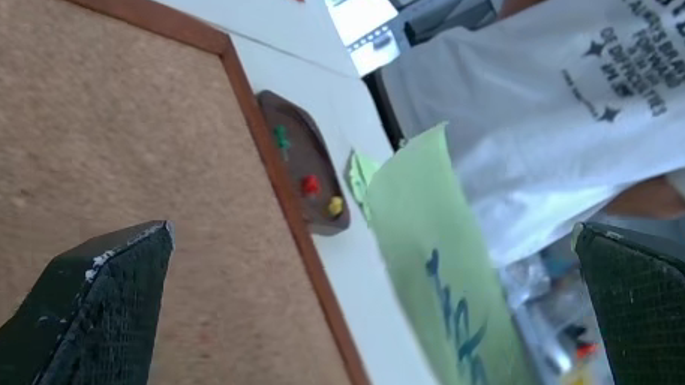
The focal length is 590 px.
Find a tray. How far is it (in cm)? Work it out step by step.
Pixel: (303, 162)
Edges: (281, 96), (334, 235)
Apparent size = √((334 − 281)² + (235 − 96)²) = 149 px
Physical size ≈ 9.5 cm
Depth = focal length × physical size ÷ apparent size = 590 × 9.5 ÷ 149 = 37.6 cm
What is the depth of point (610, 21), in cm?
83.6
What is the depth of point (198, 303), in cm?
21.3
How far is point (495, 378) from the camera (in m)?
0.145
